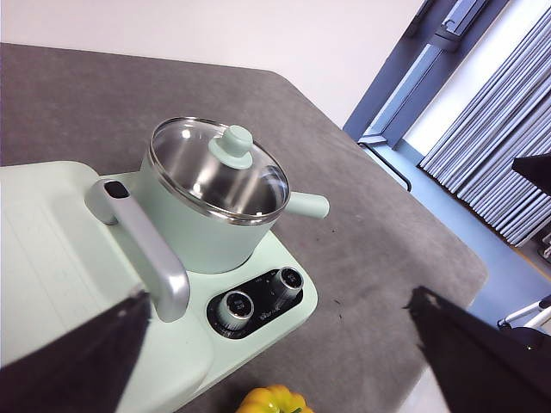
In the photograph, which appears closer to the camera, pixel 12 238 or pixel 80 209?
pixel 12 238

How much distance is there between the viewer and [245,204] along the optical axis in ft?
1.324

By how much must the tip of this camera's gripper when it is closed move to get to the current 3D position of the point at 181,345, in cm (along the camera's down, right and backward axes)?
(7.7, -7.8, -17.8)

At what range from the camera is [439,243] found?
856 mm

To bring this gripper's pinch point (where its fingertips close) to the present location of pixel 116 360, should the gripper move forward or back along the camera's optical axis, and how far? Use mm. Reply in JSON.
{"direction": "back", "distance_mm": 22}

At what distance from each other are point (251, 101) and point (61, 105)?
434 millimetres

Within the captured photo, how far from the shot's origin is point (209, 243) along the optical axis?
37.9cm

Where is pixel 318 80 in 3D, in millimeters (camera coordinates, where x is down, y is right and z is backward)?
(-439, 125, -1357)

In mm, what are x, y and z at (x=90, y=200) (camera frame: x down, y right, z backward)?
(-5, -170, -350)

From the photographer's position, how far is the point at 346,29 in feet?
4.112

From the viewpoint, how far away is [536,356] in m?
0.081

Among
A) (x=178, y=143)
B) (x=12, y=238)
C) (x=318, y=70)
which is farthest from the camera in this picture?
(x=318, y=70)

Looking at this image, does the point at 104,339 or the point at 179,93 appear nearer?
the point at 104,339

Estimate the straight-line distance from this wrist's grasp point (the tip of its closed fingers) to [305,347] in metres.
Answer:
0.384

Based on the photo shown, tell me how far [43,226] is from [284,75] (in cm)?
99.9

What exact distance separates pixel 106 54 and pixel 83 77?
115mm

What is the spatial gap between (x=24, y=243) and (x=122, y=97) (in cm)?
43.0

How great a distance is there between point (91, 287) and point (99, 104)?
1.382 ft

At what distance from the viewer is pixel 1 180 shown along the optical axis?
33.8 centimetres

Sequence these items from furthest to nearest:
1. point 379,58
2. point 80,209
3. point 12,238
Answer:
point 379,58 > point 80,209 > point 12,238

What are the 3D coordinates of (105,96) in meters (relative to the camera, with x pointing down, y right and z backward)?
(-0.182, -0.292, -0.650)

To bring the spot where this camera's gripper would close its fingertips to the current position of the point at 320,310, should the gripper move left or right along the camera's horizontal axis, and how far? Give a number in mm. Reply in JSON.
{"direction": "right", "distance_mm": 52}

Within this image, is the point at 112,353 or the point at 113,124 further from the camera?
the point at 113,124

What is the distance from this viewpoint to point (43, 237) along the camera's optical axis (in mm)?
317

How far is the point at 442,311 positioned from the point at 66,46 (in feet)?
2.619

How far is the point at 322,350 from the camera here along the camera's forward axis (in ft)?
1.598

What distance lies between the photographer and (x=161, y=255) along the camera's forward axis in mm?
313
